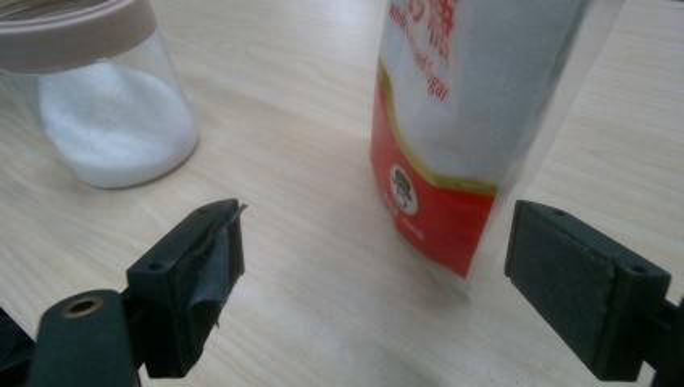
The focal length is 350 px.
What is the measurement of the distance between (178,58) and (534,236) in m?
0.338

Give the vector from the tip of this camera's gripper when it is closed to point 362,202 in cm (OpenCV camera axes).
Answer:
(0.3, -0.2, 8.3)

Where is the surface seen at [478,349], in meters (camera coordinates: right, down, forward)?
(0.055, 0.063, 0.140)

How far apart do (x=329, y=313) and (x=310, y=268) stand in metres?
0.024

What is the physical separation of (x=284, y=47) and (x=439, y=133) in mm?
262

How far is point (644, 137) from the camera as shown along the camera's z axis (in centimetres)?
22.8

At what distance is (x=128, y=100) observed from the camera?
17.5cm

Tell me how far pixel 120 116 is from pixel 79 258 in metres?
0.074

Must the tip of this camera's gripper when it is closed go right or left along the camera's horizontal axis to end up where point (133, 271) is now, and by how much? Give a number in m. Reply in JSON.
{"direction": "left", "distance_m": 0.046}

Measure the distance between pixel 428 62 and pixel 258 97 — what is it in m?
0.189

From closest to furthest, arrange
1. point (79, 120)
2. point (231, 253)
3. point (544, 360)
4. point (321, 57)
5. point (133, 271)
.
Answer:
point (133, 271)
point (231, 253)
point (544, 360)
point (79, 120)
point (321, 57)

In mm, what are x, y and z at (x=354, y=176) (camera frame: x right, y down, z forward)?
(8, -10, 209)

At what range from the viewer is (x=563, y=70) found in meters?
0.083

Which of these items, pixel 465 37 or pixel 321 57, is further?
pixel 321 57

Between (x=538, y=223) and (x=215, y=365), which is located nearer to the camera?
(x=538, y=223)

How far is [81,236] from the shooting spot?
18.3 cm

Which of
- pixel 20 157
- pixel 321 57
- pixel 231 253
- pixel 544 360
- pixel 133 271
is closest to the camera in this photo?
pixel 133 271

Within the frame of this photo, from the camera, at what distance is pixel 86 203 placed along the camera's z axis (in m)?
0.199

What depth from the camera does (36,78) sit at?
15.2cm

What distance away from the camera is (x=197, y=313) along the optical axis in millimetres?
69

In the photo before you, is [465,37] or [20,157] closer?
[465,37]

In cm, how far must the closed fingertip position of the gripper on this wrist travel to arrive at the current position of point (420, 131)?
3.5

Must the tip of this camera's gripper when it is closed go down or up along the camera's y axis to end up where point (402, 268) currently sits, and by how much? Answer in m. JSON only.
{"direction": "down", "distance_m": 0.029}

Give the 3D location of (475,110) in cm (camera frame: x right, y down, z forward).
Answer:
(3.8, -2.4, 10.0)

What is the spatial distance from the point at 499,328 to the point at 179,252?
0.132 metres

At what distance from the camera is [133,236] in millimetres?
182

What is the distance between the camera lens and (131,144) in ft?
0.619
